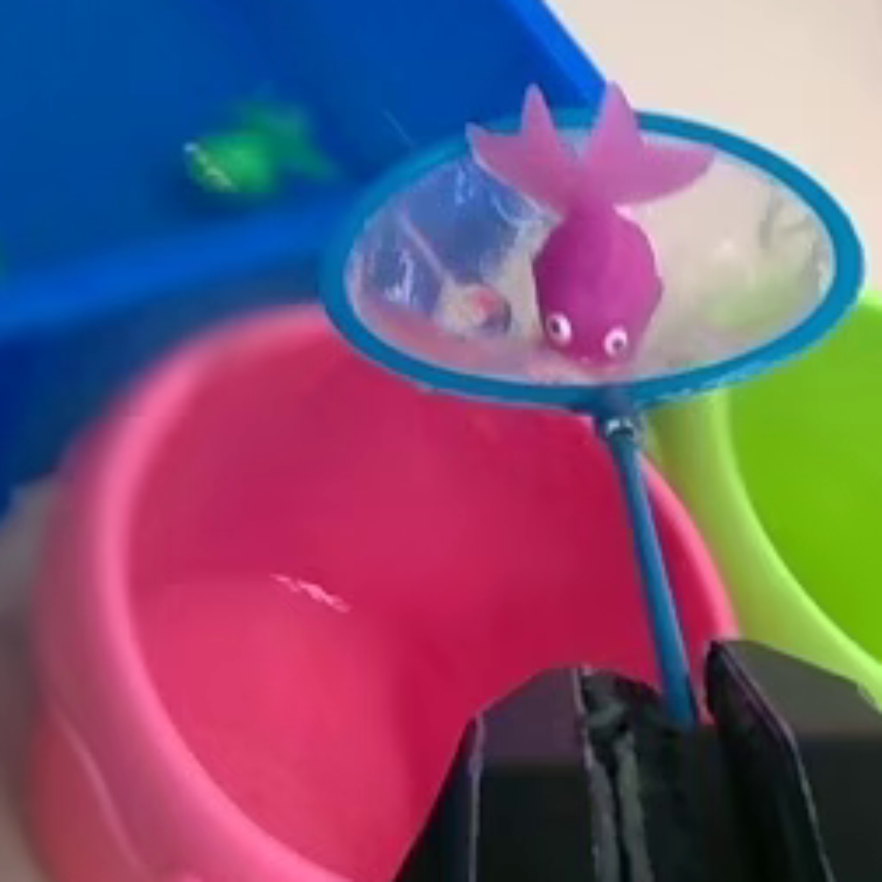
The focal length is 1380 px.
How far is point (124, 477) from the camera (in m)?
0.20
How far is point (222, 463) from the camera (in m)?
0.24
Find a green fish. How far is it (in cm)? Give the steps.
Position in the image: (246, 162)
Endpoints: (186, 165), (309, 137)
Size in pixels = √((309 - 186)² + (165 - 137)²) = 126 px
True size ≈ 3.1 cm
Distance from the camera = focal length · true size / size in pixels = 1380 · 3.1 / 126 = 34.0 cm
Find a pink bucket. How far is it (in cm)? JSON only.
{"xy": [309, 558], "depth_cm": 26.7}
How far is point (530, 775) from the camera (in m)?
0.07
